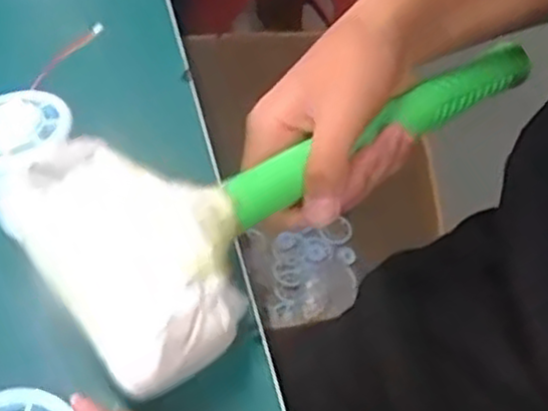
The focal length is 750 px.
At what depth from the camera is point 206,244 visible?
327mm

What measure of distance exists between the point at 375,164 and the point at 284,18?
3.605 feet

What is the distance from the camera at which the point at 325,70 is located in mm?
388

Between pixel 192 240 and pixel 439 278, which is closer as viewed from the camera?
pixel 192 240

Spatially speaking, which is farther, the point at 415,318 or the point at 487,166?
the point at 487,166

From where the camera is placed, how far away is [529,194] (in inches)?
16.45

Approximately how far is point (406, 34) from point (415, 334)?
0.212 m

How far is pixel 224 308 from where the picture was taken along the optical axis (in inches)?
12.53

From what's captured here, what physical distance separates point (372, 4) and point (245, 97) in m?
0.564

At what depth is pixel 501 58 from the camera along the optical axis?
0.474m

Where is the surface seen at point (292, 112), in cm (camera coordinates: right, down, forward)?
(1.0, -4.9, 39.3)

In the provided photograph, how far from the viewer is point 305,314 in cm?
114.5

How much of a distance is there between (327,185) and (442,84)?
123 mm

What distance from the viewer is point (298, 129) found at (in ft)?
1.292

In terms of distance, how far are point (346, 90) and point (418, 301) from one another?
0.732 feet

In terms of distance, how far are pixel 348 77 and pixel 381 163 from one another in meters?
0.053

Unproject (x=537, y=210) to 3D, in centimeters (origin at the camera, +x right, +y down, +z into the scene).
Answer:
(14.2, 0.2, 40.4)

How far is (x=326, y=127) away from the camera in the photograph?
370mm

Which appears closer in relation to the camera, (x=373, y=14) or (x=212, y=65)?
(x=373, y=14)

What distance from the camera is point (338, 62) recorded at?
15.16 inches

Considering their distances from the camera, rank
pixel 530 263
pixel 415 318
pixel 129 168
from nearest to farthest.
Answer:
pixel 129 168 → pixel 530 263 → pixel 415 318

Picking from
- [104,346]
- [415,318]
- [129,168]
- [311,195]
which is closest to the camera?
[104,346]

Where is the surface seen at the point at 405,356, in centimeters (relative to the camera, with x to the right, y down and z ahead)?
(8.9, 10.2, 50.1)
